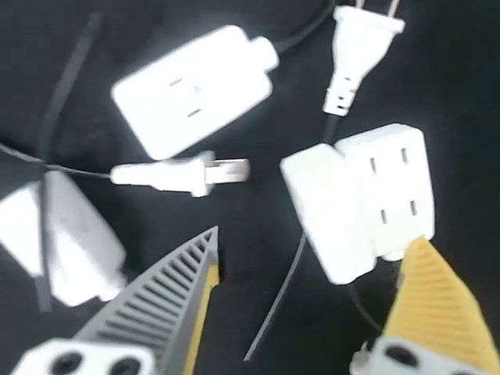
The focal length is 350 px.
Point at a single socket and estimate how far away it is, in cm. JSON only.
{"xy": [195, 87], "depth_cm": 12.0}
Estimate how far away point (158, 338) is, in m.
0.080
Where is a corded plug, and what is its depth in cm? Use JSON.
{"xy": [361, 43], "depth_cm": 12.8}
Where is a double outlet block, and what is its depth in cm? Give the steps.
Position in the image: (387, 183)
Edges: (364, 202), (430, 176)
Size in the image = sqrt((430 - 364)^2 + (202 - 176)^2) = 71 px
Actual size: about 2.7 cm
Depth = focal length * actual size / size in the image = 350 * 2.7 / 71 = 13.3 cm
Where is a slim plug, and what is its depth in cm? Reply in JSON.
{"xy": [168, 176], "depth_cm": 13.4}
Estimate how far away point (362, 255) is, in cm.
13.5
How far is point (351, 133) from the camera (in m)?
0.149
